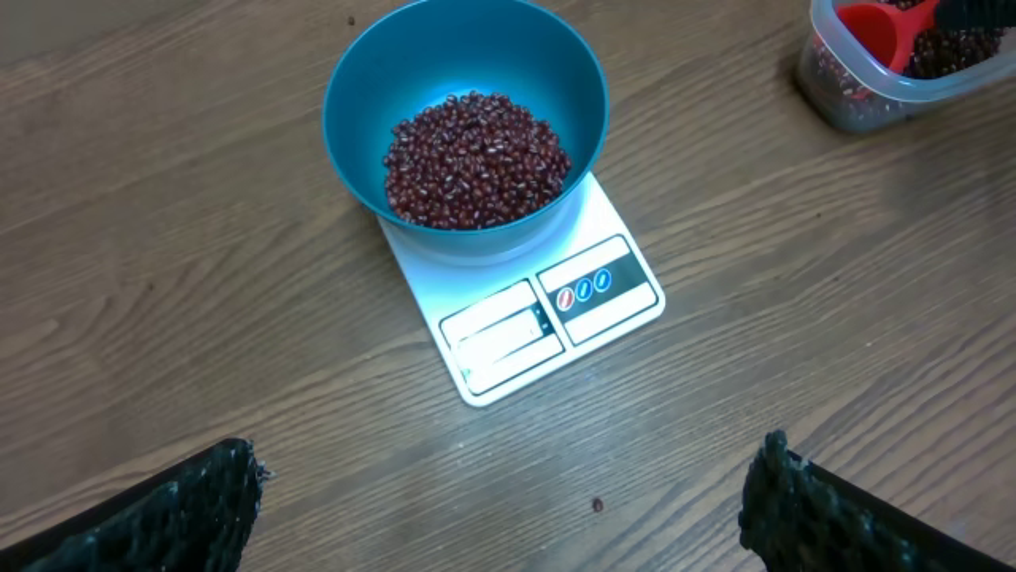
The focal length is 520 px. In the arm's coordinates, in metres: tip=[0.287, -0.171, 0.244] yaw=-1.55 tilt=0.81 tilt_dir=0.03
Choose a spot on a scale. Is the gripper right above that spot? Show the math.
Scale: pixel (531, 304)
Where the gripper would land: (511, 476)
Offset right in the picture: about 0.013 m
Offset up in the picture: about 0.110 m
Picture right, in the arm's axes = (cos(yaw), sin(yaw)) = (cos(-1.55), sin(-1.55)) = (0.021, -1.000)
Picture up, in the arm's axes = (-sin(yaw), cos(yaw)) = (1.000, 0.021)
Move = offset right * picture right + offset up * picture up = 0.013 * (0.021, -1.000) + 0.110 * (1.000, 0.021) = (0.110, -0.011) m
Target = tip + move = (0.287, -0.171) + (0.110, -0.011) = (0.397, -0.182) m
Distance to move = sqrt(0.110^2 + (-0.011)^2) = 0.111 m
Lined up (within 0.02 m)? 0.111 >= 0.02, so no
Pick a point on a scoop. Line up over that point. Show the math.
Scoop: pixel (886, 26)
Where the gripper would land: (511, 476)
Offset right in the picture: about 0.254 m
Offset up in the picture: about 0.290 m
Picture right, in the arm's axes = (cos(yaw), sin(yaw)) = (cos(-1.55), sin(-1.55)) = (0.021, -1.000)
Picture up, in the arm's axes = (-sin(yaw), cos(yaw)) = (1.000, 0.021)
Move = offset right * picture right + offset up * picture up = 0.254 * (0.021, -1.000) + 0.290 * (1.000, 0.021) = (0.295, -0.248) m
Target = tip + move = (0.287, -0.171) + (0.295, -0.248) = (0.582, -0.419) m
Distance to move = sqrt(0.295^2 + (-0.248)^2) = 0.385 m
Lined up before the move (within 0.02 m)? 0.385 >= 0.02, so no
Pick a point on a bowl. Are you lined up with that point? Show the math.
Bowl: pixel (450, 46)
Where the gripper would land: (511, 476)
Offset right in the picture: about -0.043 m
Offset up in the picture: about 0.276 m
Picture right, in the arm's axes = (cos(yaw), sin(yaw)) = (cos(-1.55), sin(-1.55)) = (0.021, -1.000)
Picture up, in the arm's axes = (-sin(yaw), cos(yaw)) = (1.000, 0.021)
Move = offset right * picture right + offset up * picture up = -0.043 * (0.021, -1.000) + 0.276 * (1.000, 0.021) = (0.275, 0.049) m
Target = tip + move = (0.287, -0.171) + (0.275, 0.049) = (0.562, -0.122) m
Distance to move = sqrt(0.275^2 + 0.049^2) = 0.279 m
Lined up (within 0.02 m)? 0.279 >= 0.02, so no
